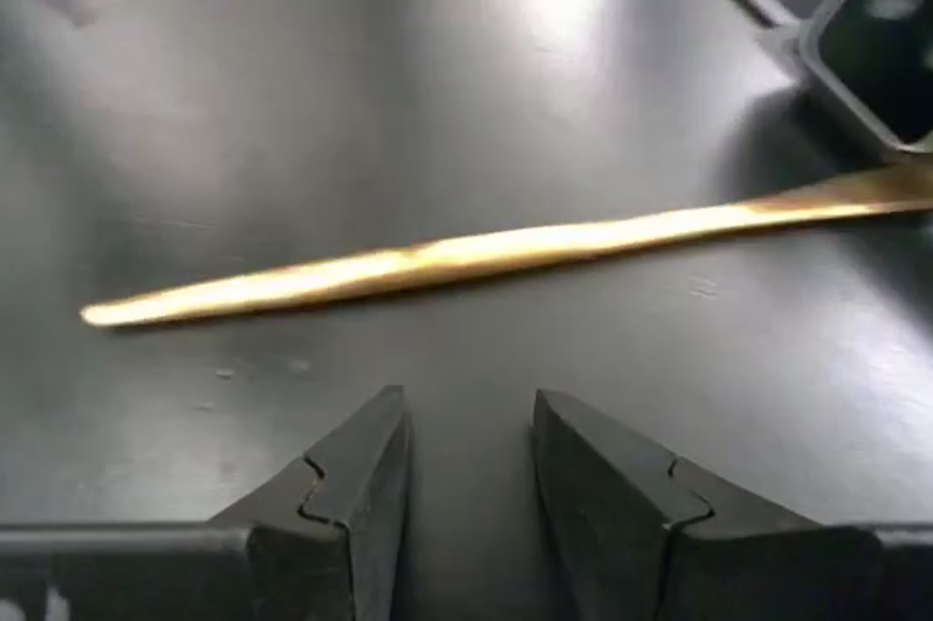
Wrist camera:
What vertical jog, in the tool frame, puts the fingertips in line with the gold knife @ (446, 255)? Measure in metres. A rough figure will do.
0.03 metres up

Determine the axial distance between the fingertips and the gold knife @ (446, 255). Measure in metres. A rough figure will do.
0.02 metres

